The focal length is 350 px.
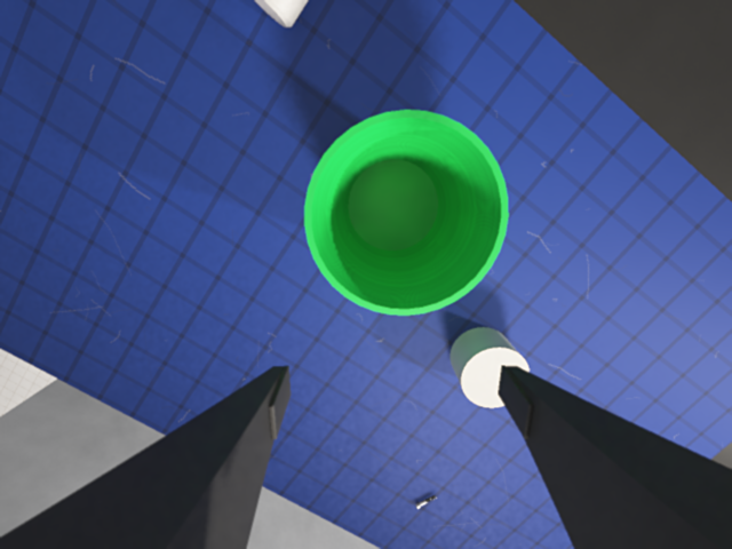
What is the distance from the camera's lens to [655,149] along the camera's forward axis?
0.22 meters

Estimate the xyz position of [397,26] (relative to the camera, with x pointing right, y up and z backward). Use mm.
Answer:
(18, 143, -200)

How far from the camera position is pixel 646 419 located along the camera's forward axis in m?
0.28

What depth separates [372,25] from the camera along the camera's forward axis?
0.657ft

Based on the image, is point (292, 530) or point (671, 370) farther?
point (292, 530)

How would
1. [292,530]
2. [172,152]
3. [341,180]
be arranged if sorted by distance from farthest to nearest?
[292,530] → [172,152] → [341,180]

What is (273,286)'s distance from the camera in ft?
0.80

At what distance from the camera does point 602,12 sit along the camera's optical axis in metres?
0.20

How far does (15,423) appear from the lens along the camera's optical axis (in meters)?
0.45

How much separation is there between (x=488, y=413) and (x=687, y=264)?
175 millimetres

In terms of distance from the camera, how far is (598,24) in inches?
7.92

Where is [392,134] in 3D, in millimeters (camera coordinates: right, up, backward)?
(13, 66, -165)

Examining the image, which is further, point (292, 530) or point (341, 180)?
point (292, 530)

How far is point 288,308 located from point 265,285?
2.3 centimetres

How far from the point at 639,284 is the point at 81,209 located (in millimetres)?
382

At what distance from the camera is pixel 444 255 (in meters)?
0.20

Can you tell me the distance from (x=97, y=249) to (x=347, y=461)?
24.3 centimetres
